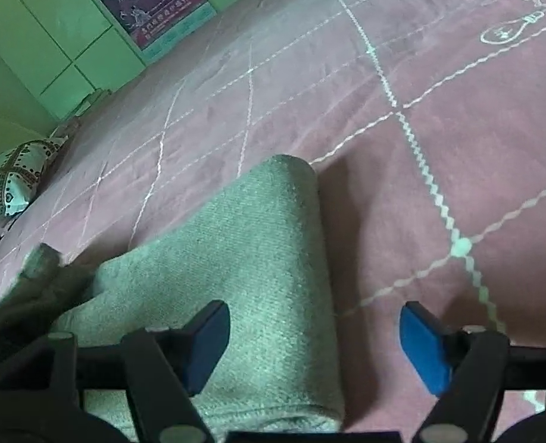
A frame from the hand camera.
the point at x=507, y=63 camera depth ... 10.5 inches.
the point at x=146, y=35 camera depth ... 79.1 inches.
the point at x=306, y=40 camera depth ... 22.4 inches.
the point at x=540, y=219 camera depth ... 6.7 inches.
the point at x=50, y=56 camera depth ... 79.8 inches.
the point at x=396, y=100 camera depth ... 12.9 inches.
